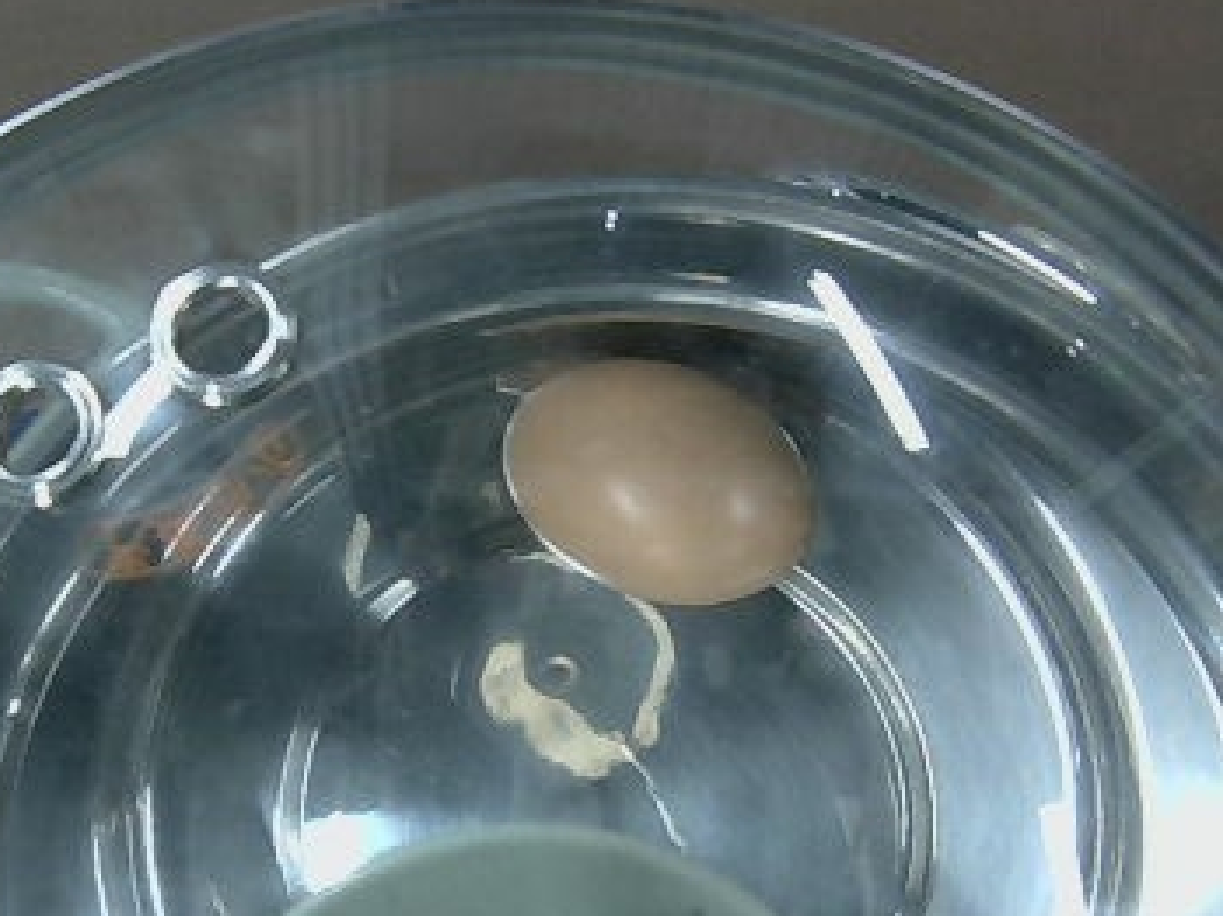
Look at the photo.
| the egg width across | 5.6 cm |
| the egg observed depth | 27.0 cm |
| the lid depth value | 24.9 cm |
